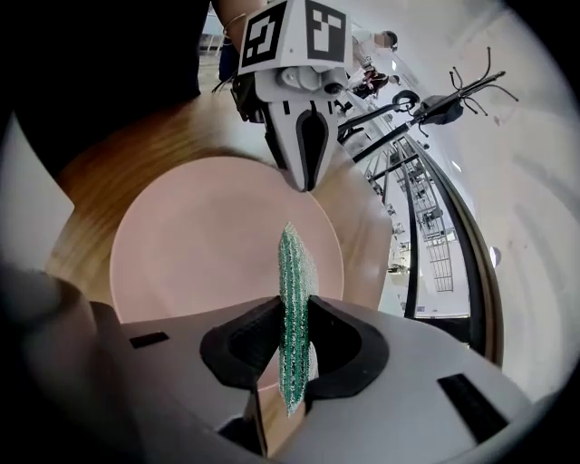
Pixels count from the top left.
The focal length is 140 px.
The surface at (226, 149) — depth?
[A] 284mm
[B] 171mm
B
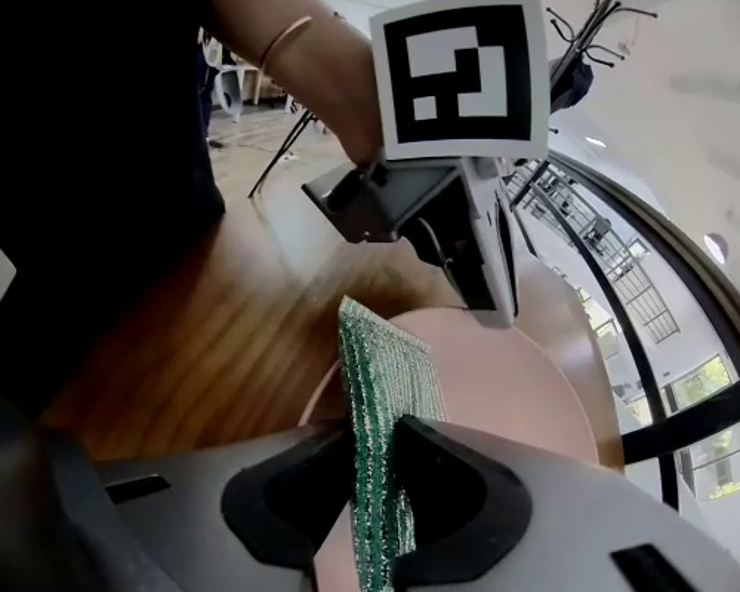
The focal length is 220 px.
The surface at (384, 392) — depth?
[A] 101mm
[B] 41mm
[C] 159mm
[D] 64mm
A
